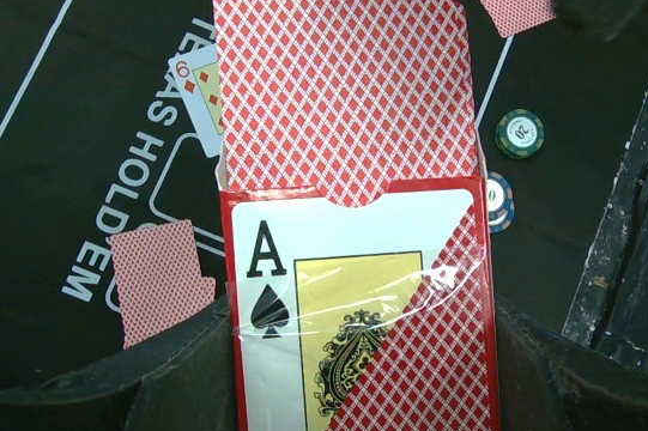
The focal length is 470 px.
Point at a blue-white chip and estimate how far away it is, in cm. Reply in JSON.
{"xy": [498, 188], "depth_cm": 38.3}
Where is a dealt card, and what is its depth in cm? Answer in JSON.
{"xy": [195, 68], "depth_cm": 37.8}
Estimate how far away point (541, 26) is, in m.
0.414
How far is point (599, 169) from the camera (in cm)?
40.9
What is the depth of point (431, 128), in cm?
12.0
